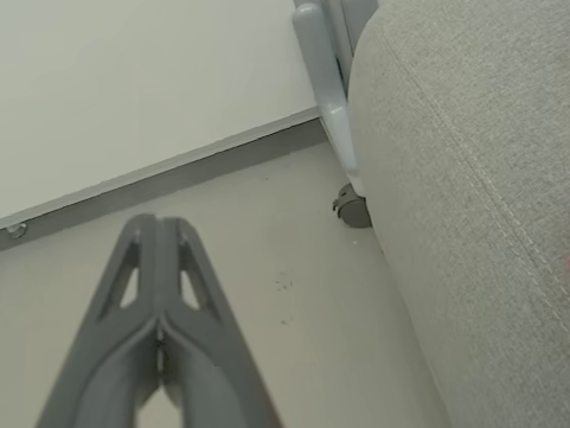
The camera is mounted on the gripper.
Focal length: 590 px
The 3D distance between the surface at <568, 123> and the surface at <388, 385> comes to 379 millimeters.
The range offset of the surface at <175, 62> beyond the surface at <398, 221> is 355 millimeters.
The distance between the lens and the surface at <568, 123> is 345 millimeters.
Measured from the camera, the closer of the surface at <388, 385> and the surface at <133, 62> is the surface at <388, 385>.
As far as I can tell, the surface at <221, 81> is 845 millimeters from the camera.
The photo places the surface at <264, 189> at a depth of 919 millimeters.
